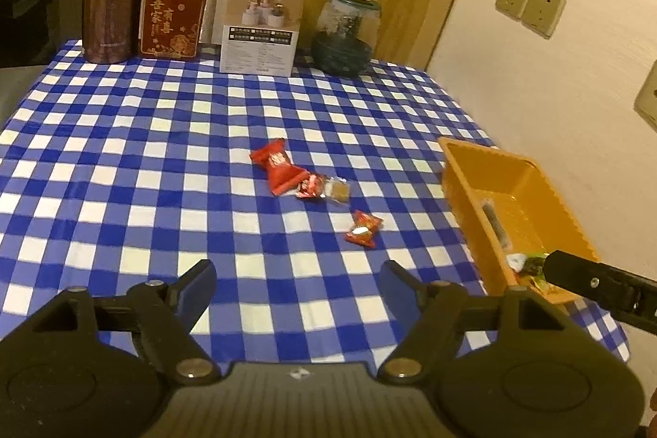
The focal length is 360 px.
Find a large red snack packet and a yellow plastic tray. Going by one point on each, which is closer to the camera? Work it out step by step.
Large red snack packet: at (285, 176), depth ≈ 41.3 cm
Yellow plastic tray: at (534, 216), depth ≈ 46.5 cm
Compare the depths: 41.3 < 46.5
Answer: large red snack packet
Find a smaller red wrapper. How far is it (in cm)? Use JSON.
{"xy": [367, 225], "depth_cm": 37.7}
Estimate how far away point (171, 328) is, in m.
0.073
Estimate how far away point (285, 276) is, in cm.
32.7
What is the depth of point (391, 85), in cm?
71.9
